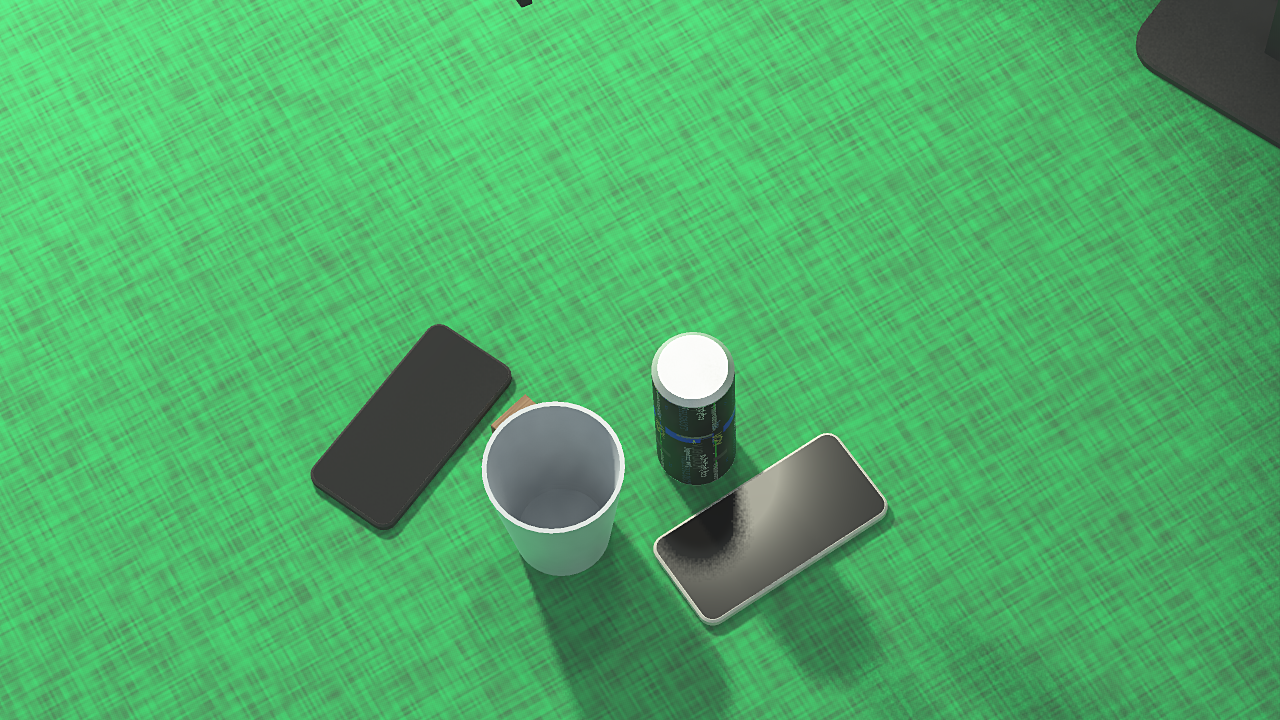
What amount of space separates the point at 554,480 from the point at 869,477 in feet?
0.689

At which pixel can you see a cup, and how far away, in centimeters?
(555, 484), 225.1 centimeters

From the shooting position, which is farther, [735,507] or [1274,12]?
[1274,12]

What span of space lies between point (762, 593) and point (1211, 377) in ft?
1.121

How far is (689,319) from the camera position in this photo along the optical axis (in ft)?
7.583

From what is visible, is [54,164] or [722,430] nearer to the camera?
[722,430]

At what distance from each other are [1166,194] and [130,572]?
29.65 inches

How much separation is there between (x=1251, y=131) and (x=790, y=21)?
0.333 m

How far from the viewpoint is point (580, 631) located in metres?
2.218

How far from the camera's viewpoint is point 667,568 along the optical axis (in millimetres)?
2226

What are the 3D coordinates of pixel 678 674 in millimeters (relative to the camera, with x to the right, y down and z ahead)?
(25, 205, 2203)

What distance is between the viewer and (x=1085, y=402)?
7.465 feet

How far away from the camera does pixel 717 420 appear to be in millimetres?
2170

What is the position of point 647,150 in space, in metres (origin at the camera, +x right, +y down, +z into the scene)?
(0.005, -0.147, 2.368)

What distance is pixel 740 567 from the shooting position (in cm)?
222.4

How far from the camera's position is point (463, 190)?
2360 mm

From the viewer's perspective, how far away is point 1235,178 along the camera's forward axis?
92.27 inches
